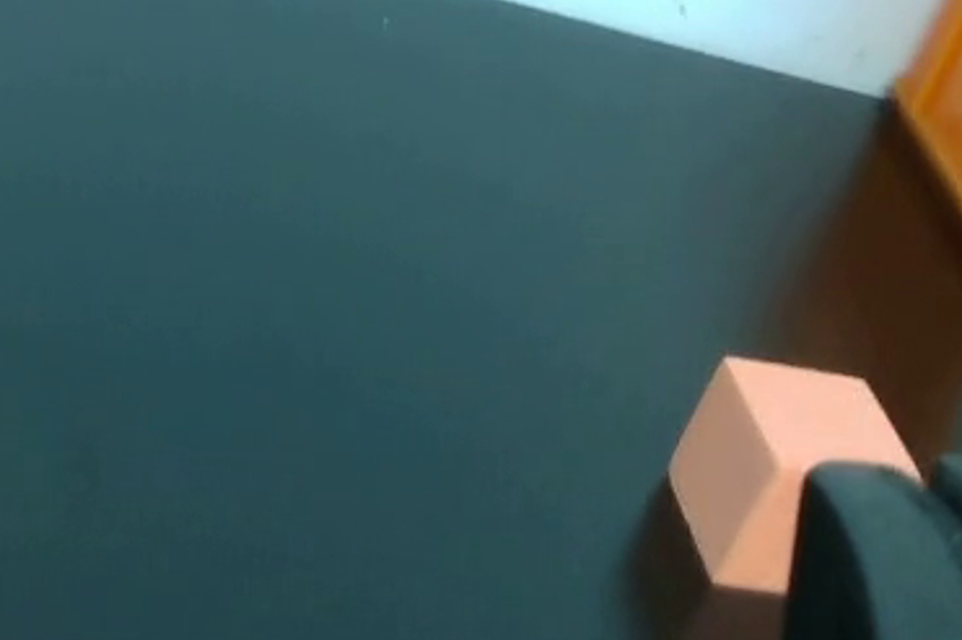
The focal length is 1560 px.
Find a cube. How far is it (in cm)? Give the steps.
Position in the image: (771, 421)
Endpoints: (691, 532), (862, 381)
Span in the image = sqrt((862 - 691)^2 + (532 - 381)^2) = 228 px
Actual span: about 5.3 cm
Distance = focal length * actual span / span in the image = 1560 * 5.3 / 228 = 36.3 cm
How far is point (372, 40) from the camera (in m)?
0.545
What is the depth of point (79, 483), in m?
0.325
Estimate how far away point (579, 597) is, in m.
0.336
